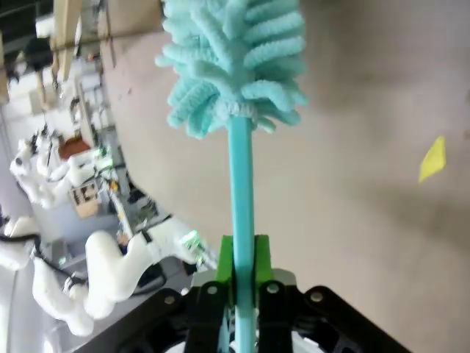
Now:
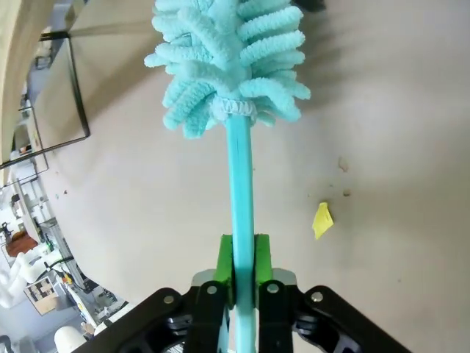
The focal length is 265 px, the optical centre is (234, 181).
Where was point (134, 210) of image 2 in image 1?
hidden
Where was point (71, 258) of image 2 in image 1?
[123, 166]
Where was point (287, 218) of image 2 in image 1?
[392, 146]
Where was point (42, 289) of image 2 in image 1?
[87, 194]
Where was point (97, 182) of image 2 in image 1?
[167, 80]
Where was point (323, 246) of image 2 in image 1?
[424, 191]
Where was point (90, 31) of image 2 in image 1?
out of view
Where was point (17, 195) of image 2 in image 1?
[77, 99]
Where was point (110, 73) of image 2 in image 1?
out of view
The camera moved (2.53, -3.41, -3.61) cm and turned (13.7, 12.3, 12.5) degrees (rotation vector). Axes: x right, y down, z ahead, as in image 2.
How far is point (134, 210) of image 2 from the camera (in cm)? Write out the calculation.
In image 1: hidden, so can't triangulate
Depth ≈ 38.1 cm
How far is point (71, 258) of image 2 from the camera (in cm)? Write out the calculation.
In image 1: (123, 166)
Lens distortion: too large to triangulate
Depth ≈ 180.2 cm
